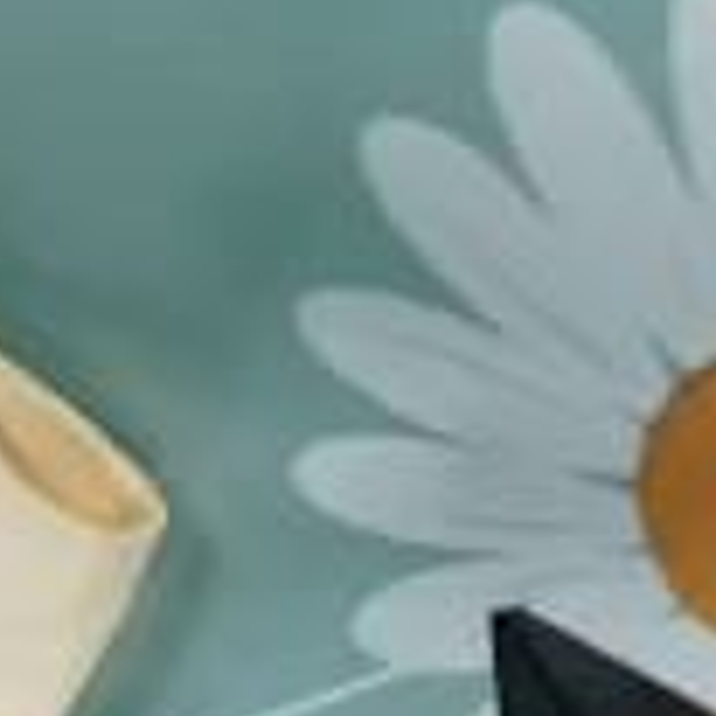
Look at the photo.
What's the range from the camera to pixel 545,497?
[A] 77.7 cm
[B] 38.6 cm
[C] 19.2 cm
[C]
If I'm looking through this camera, how far away is pixel 566,559?
[A] 10.6 cm
[B] 19.4 cm
[B]
How far apart are pixel 441,267 and pixel 531,288 in real space, point to point?
1.1 cm
Taking depth into account, what's the distance between pixel 566,559 and pixel 552,232?
[A] 4.1 cm
[B] 6.9 cm
[C] 11.5 cm
[D] 19.4 cm
[A]
What depth would a depth sensor at the camera report for pixel 552,232?
[A] 10.8 cm
[B] 49.9 cm
[C] 29.9 cm
[D] 17.9 cm
[D]
Please tell me the depth of pixel 531,288 as seen from the camera.
[A] 18.3 cm
[B] 9.5 cm
[A]
Need depth of pixel 497,295 from the camera.
[A] 18.5 cm
[B] 12.9 cm
[C] 9.0 cm
[A]
please estimate depth for pixel 441,267
[A] 39.3 cm
[B] 18.6 cm
[C] 27.1 cm
[B]
